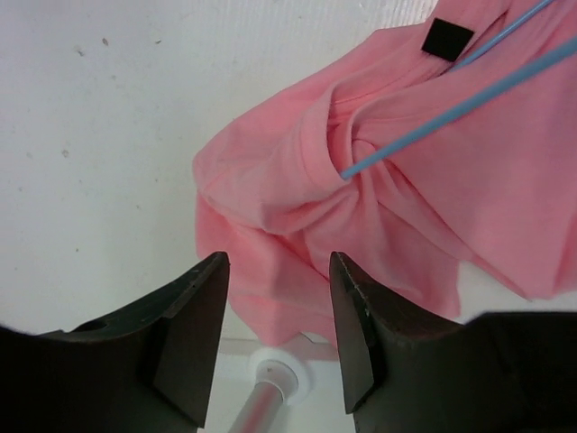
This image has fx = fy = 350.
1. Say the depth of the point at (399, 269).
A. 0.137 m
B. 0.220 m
B.
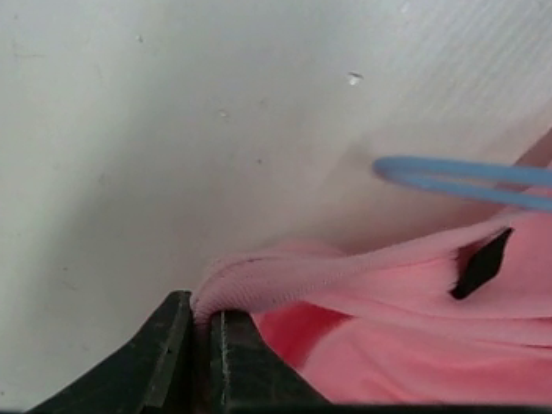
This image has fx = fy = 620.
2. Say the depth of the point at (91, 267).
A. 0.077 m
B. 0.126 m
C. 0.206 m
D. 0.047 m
C.
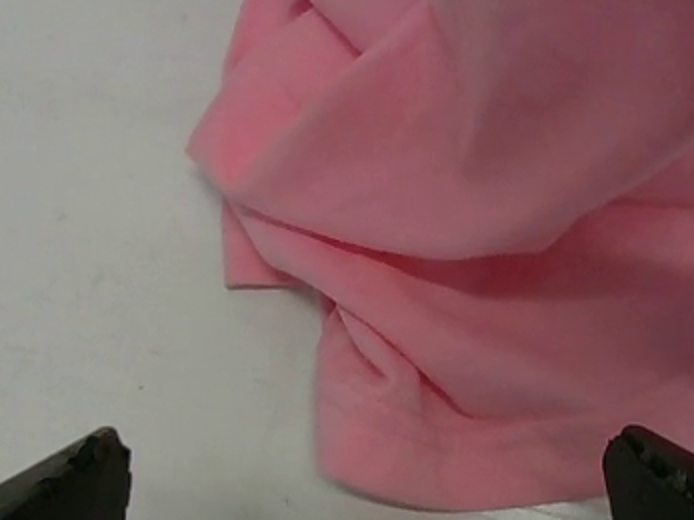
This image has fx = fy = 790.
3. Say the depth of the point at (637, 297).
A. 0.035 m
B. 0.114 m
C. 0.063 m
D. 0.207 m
D.
